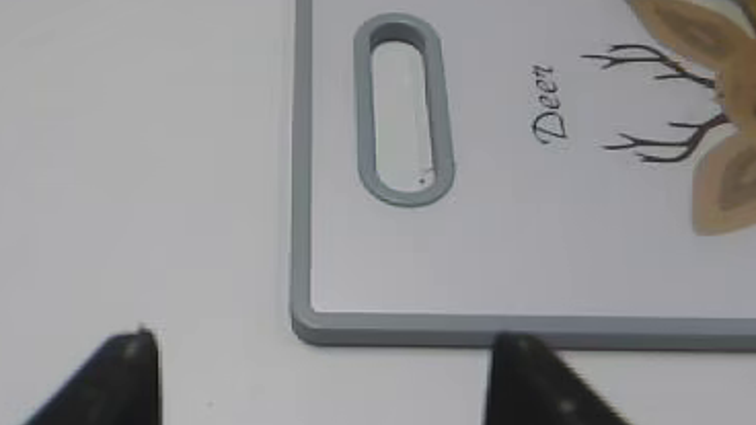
Compared with the grey slot handle, is the board at pixel (x=578, y=216) on the right or the left in the picture?
A: left
B: right
B
Up or down: where is the board at pixel (x=578, y=216) in the image relative to the grey slot handle?
A: down
B: up
A
